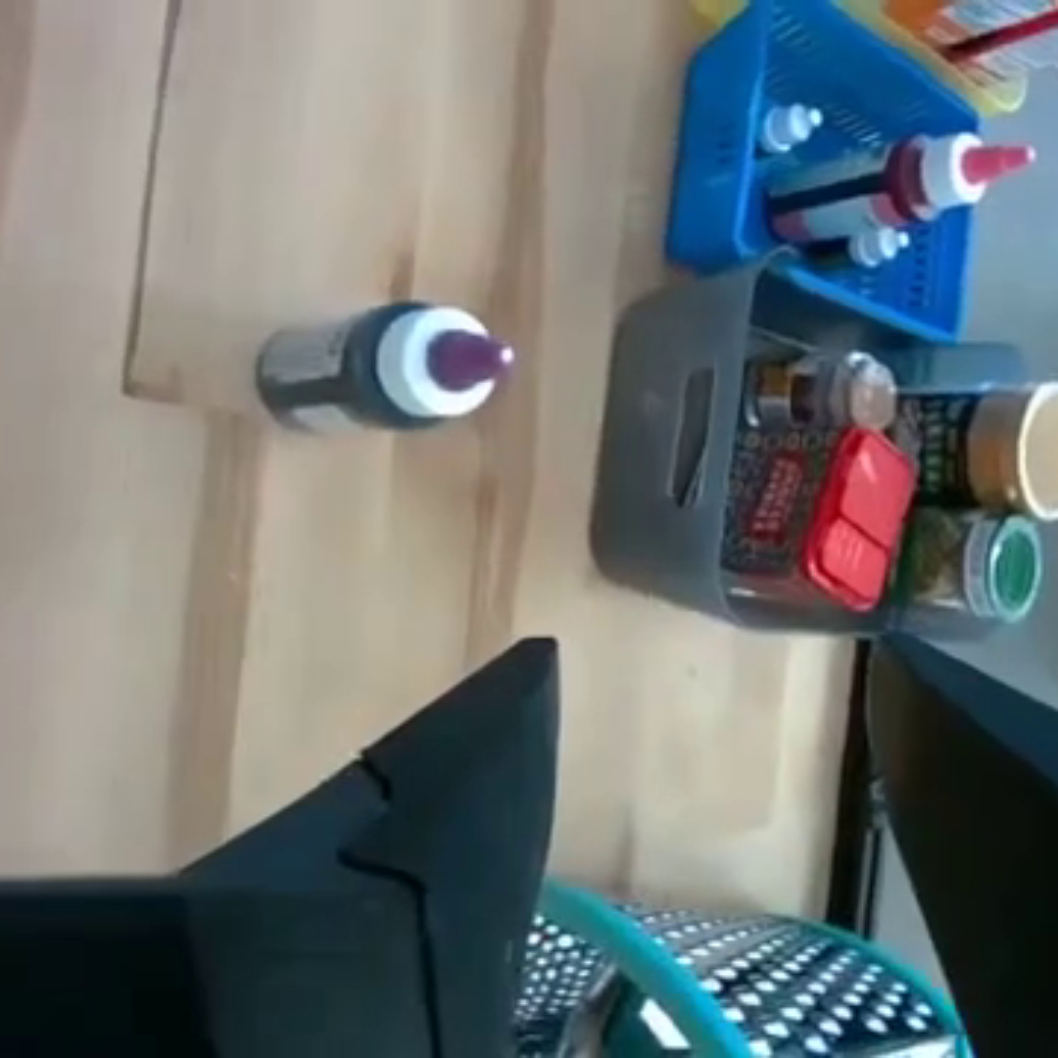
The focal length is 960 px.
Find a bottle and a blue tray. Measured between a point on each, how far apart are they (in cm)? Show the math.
Bottle: at (398, 368), depth ≈ 23.6 cm
Blue tray: at (797, 54), depth ≈ 40.6 cm
Gap across the image ≈ 20.5 cm
Depth gap = 40.6 - 23.6 = 17.0 cm
Straight-line distance = √(gap across the image² + depth gap²) = √(20.5² + 17.0²) = 26.6 cm
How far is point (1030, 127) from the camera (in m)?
2.165
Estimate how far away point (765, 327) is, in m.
0.435
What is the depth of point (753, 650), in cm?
45.8
